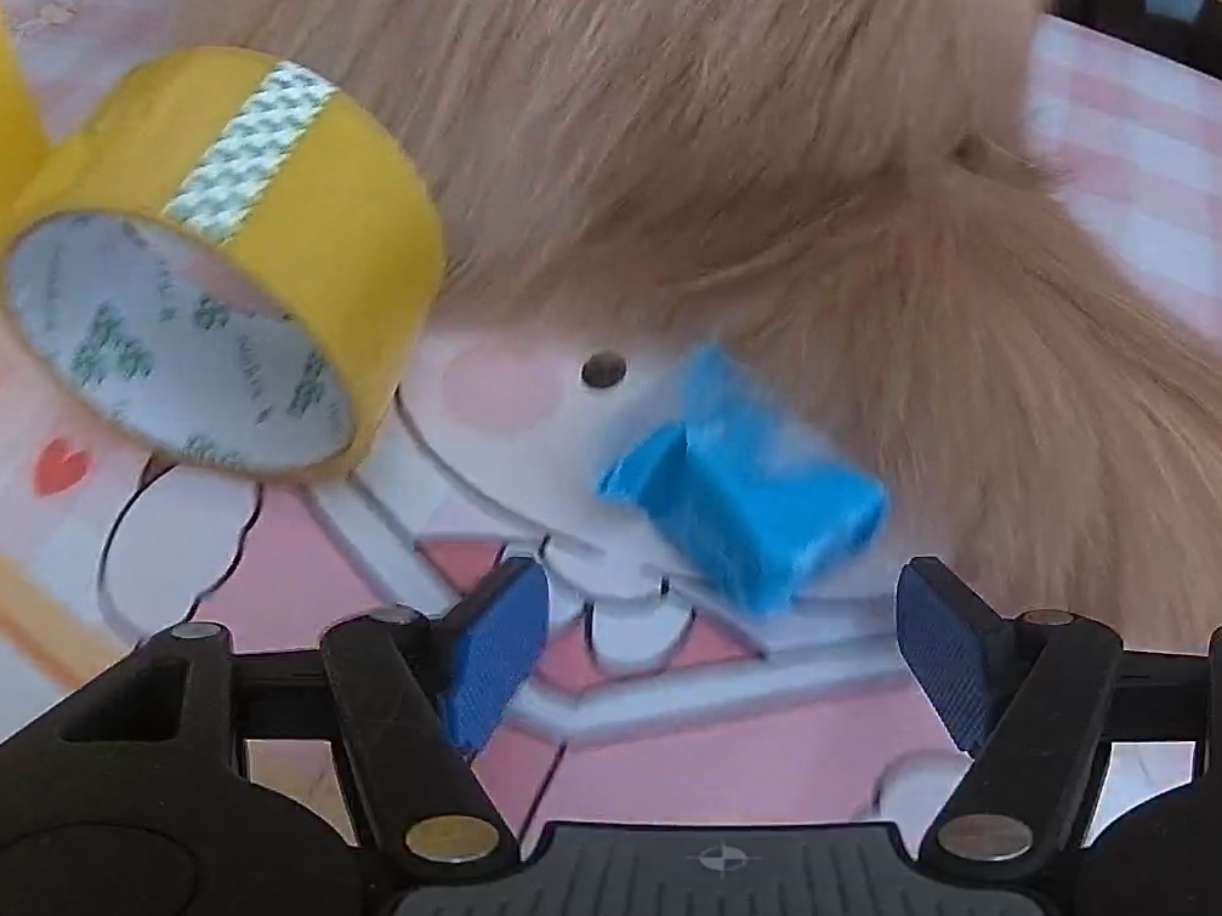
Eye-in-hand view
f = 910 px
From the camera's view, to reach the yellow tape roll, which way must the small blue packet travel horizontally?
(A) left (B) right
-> A
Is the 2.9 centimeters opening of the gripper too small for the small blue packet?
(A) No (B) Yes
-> B
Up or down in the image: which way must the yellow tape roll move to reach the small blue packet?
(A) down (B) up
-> A
